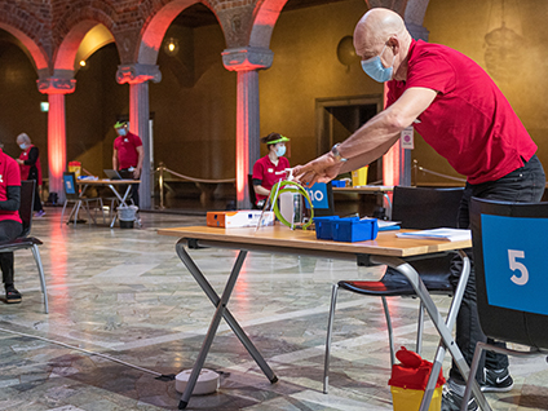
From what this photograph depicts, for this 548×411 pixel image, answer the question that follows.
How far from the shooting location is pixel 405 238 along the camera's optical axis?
8.68 feet

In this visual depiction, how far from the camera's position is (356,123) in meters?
16.6

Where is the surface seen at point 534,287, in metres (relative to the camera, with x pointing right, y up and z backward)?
(0.71, -0.22, -2.23)

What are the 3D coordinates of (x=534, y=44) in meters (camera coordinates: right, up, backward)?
(4.24, 2.62, -13.43)

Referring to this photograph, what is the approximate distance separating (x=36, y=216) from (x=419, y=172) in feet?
22.4

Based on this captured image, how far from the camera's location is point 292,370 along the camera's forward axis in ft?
12.0

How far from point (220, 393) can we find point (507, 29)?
11799 mm

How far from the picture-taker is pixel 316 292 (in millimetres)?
5788

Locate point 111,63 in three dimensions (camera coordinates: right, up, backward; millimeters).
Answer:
(-4175, 3645, -21535)

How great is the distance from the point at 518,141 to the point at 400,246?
863 mm

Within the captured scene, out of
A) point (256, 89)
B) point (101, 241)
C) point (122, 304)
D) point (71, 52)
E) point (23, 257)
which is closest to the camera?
point (122, 304)

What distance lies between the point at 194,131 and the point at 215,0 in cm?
584

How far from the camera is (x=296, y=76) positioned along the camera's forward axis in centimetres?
1733

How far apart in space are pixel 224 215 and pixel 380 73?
2.56 feet

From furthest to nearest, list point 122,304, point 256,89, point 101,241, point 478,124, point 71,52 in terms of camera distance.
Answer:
point 71,52, point 256,89, point 101,241, point 122,304, point 478,124

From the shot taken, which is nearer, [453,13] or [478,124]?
[478,124]

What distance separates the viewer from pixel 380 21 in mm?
2871

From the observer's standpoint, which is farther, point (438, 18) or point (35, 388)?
point (438, 18)

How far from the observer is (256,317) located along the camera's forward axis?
487 cm

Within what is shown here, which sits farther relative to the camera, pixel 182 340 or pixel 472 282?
pixel 182 340

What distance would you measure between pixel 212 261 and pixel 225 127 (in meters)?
11.1

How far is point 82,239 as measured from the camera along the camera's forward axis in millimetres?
9902

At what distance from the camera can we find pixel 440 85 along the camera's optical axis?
109 inches
